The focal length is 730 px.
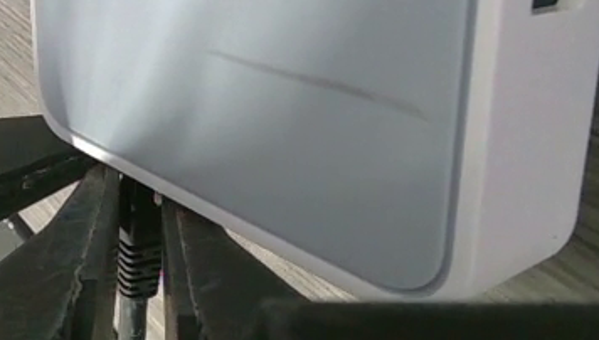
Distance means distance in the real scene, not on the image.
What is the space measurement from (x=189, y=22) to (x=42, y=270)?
0.041 metres

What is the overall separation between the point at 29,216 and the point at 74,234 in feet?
0.638

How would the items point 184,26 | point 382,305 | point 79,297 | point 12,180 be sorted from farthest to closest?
point 12,180 → point 184,26 → point 79,297 → point 382,305

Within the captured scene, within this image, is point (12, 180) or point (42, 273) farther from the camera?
point (12, 180)

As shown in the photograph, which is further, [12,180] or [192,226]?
[12,180]

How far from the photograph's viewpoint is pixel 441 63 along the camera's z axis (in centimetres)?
7.4

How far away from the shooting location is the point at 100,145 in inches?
5.08

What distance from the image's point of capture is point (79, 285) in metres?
0.085

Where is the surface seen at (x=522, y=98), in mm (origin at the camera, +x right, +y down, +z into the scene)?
(21, -7, 75)

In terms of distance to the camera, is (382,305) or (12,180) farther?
(12,180)

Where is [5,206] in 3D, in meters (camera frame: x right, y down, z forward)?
(-0.055, 0.007, 0.131)

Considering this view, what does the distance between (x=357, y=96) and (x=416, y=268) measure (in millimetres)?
19

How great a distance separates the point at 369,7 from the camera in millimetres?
78

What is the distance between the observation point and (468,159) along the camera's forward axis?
0.075 meters

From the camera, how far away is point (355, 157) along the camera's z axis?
0.084 meters

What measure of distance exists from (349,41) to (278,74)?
1.3 centimetres

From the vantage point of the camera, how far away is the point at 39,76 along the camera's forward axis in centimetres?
13.9

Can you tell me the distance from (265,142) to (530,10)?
36mm

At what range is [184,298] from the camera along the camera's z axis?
84 mm

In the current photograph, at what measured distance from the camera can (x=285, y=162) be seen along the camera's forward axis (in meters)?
0.093

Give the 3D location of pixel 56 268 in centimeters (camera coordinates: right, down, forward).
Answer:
(-3.1, 1.3, 8.9)

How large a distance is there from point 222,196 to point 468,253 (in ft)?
0.130

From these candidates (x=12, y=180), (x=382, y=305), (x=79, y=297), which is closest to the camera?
(x=382, y=305)
